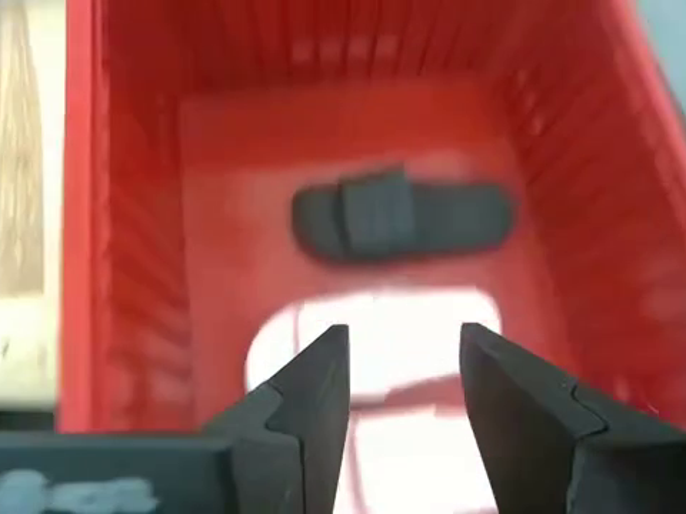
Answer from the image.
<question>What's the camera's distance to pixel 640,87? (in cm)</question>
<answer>It's 36.3 cm away.</answer>
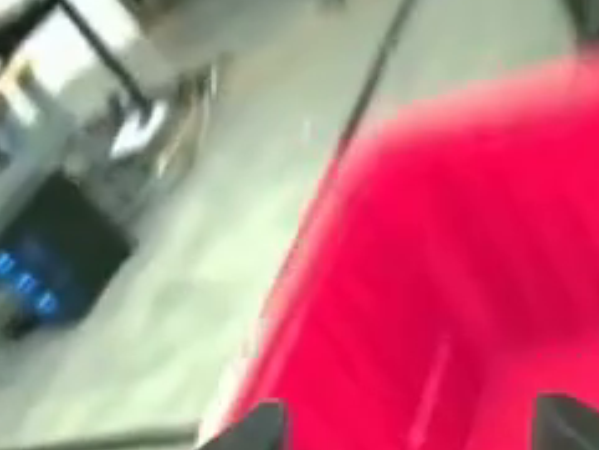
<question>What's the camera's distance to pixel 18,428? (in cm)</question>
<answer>It's 284.8 cm away.</answer>
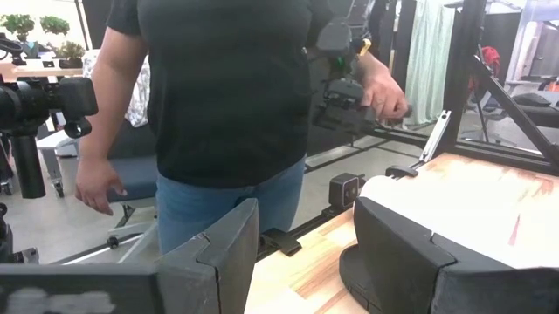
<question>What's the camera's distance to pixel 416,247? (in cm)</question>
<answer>It's 6.7 cm away.</answer>
